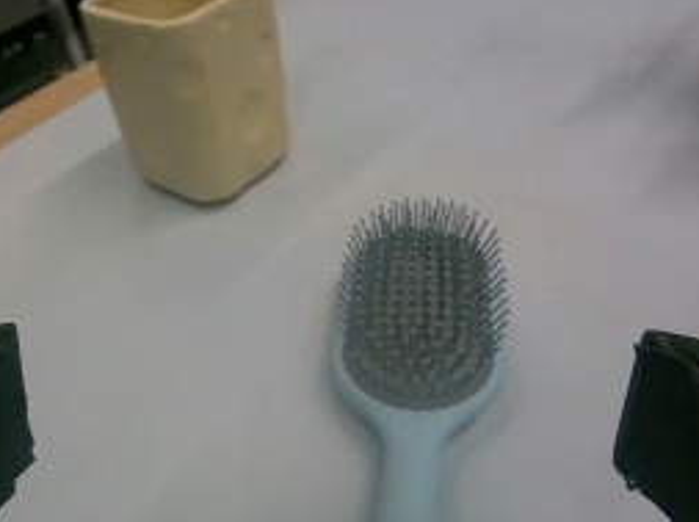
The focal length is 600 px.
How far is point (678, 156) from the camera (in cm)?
34.1
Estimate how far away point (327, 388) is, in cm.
27.0
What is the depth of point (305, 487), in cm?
24.0
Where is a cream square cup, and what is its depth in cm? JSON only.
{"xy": [186, 45], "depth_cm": 28.9}
